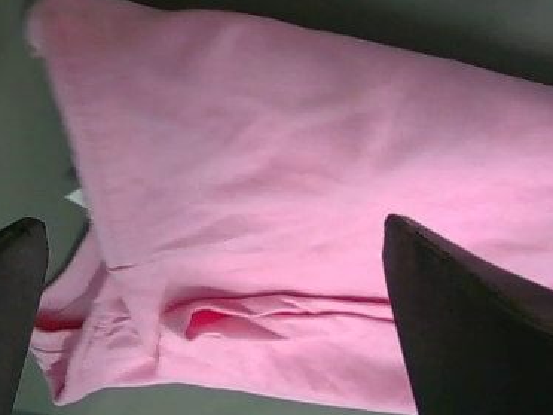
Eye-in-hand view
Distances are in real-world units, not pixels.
- Euclidean distance the spot at pixel [473, 216] to the spot at pixel [213, 409]: 23 centimetres
- the spot at pixel [370, 150] to the pink t-shirt located at [320, 201] straight line: 3 centimetres
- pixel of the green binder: green binder not found
